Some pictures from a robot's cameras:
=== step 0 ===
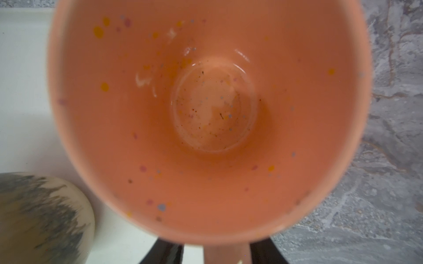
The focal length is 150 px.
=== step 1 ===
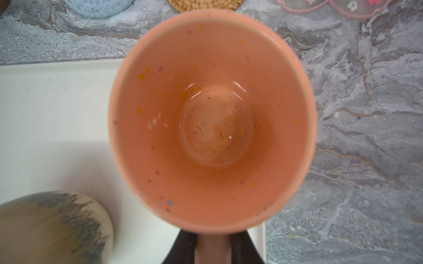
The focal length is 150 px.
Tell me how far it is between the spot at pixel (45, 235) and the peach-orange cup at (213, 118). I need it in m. approximately 0.138 m
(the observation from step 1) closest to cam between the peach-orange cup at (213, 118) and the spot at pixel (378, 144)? the peach-orange cup at (213, 118)
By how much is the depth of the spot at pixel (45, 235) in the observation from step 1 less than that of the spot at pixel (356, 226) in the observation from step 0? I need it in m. 0.040 m
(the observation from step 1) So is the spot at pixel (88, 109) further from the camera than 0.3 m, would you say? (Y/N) N
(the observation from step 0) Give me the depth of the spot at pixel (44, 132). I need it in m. approximately 0.139 m
